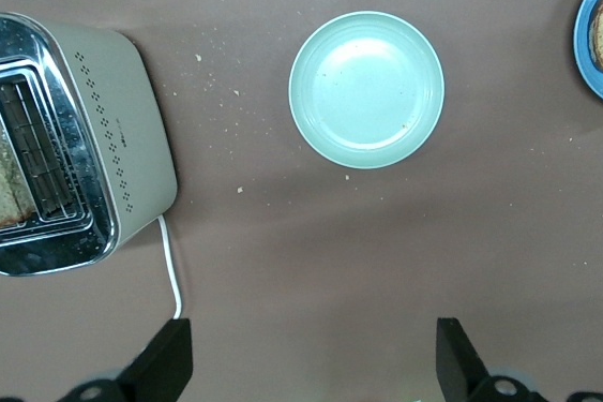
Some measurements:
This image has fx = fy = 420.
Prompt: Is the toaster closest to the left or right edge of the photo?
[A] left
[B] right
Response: A

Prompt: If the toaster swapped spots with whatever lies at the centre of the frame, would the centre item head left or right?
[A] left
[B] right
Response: A

